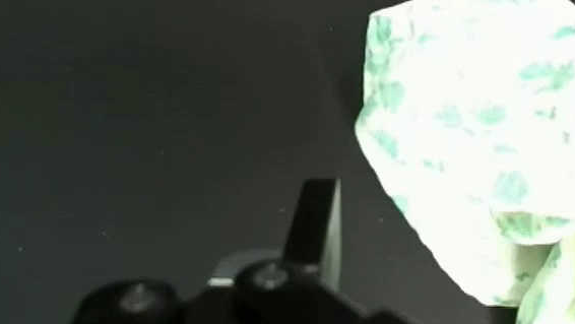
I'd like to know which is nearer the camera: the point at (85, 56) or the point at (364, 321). Closer: the point at (364, 321)
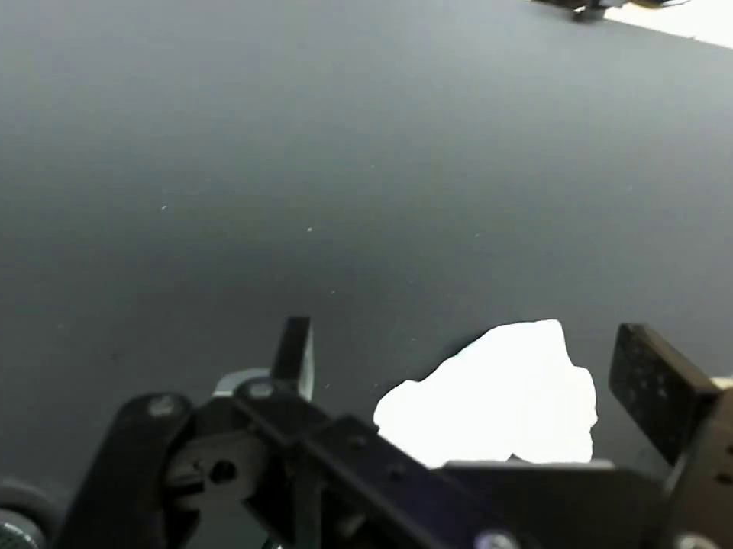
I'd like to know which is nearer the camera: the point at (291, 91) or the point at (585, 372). Closer: the point at (291, 91)
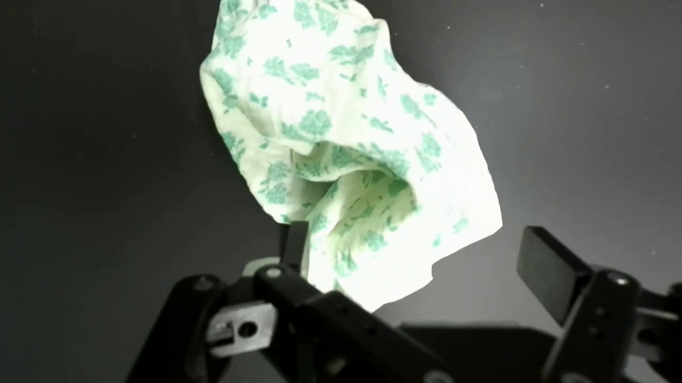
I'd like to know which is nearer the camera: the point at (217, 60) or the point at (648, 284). Closer: the point at (217, 60)
